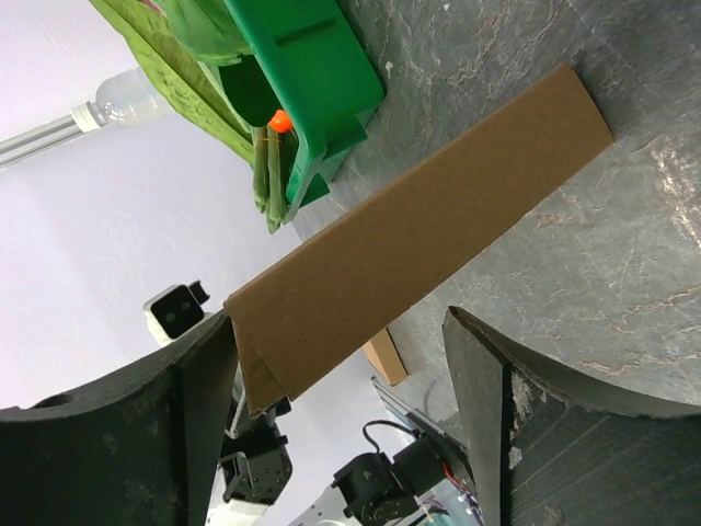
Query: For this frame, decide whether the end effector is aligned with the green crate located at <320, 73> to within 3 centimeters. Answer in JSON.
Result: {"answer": true}
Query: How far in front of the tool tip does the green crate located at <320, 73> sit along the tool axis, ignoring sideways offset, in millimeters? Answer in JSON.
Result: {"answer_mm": 149}
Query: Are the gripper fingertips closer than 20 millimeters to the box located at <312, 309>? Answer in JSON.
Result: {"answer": false}
